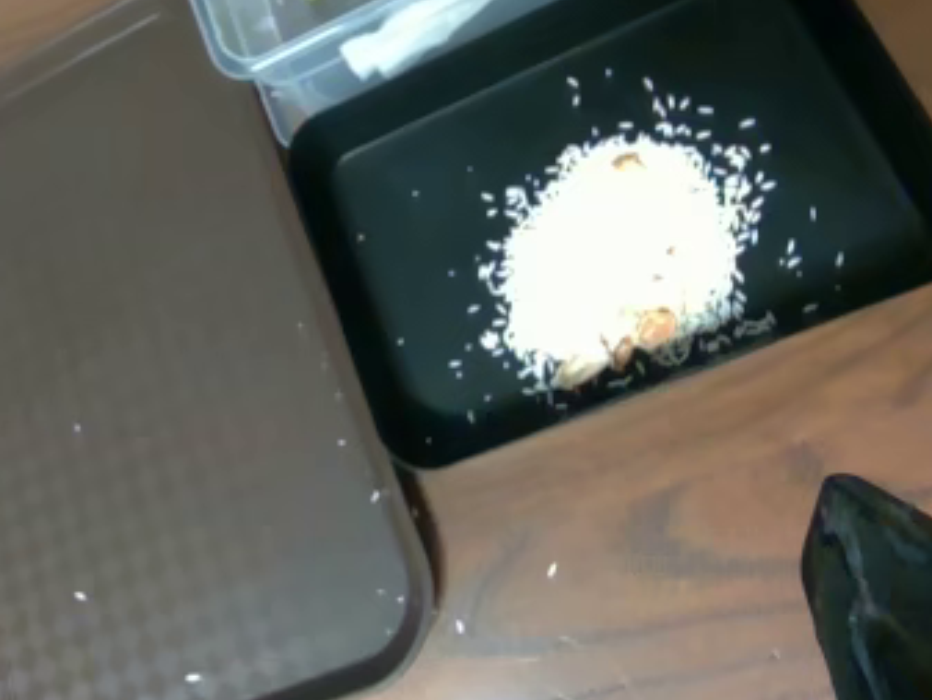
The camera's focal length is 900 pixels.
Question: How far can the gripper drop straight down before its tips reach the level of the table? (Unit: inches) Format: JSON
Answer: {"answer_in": 13.7}

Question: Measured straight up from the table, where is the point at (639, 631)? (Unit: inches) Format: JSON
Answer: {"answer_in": 0.0}

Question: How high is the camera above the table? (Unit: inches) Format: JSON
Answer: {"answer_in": 17.5}

